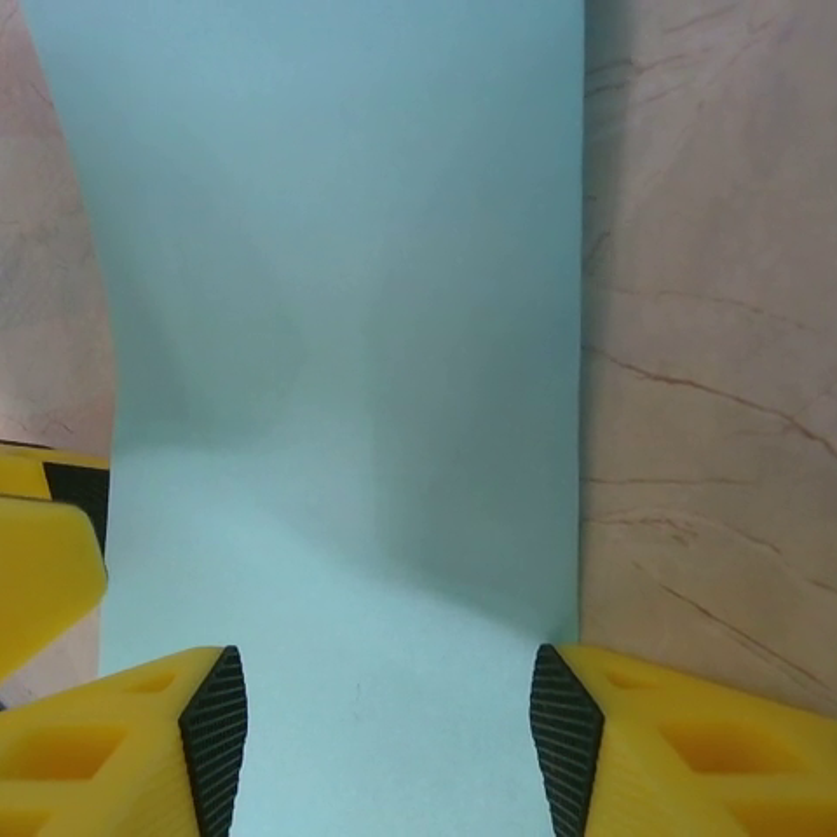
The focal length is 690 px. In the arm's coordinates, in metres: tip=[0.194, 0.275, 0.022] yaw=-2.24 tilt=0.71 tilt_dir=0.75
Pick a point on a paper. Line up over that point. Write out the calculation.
Paper: at (330, 190)
Spot straight below the gripper: (442, 634)
Offset right in the picture ≈ -0.018 m
Offset up in the picture ≈ 0.062 m
Picture right, in the arm's axes = (cos(yaw), sin(yaw)) = (cos(-2.24), sin(-2.24)) = (-0.620, -0.784)
Picture up, in the arm's axes = (-sin(yaw), cos(yaw)) = (0.784, -0.620)
Move = offset right * picture right + offset up * picture up = -0.018 * (-0.620, -0.784) + 0.062 * (0.784, -0.620) = (0.060, -0.024) m
New position = tip + move = (0.194, 0.275) + (0.060, -0.024) = (0.254, 0.251) m
Length of the move = sqrt(0.060^2 + (-0.024)^2) = 0.065 m
Lined up to begin with (within 0.02 m)? 0.065 >= 0.02, so no
